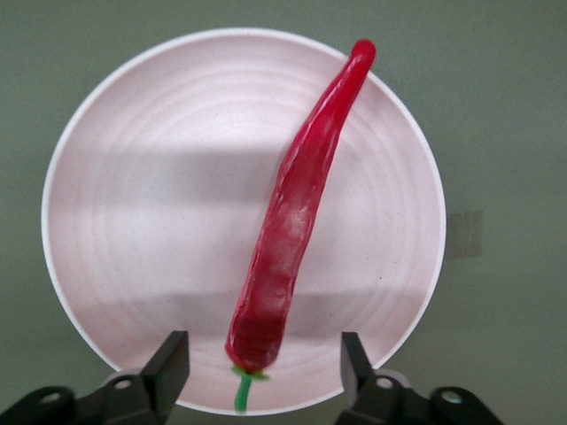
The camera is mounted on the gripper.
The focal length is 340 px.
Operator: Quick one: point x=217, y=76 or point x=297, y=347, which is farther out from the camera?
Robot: point x=297, y=347
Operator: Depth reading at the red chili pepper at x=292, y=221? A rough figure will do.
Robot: 173 millimeters
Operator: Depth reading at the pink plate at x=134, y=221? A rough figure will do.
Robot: 182 millimeters
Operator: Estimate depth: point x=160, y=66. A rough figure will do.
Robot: 155 millimeters
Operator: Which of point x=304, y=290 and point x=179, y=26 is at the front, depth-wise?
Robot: point x=179, y=26
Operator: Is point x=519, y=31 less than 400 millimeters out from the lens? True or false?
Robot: true
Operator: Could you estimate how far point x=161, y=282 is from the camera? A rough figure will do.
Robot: 190 millimeters
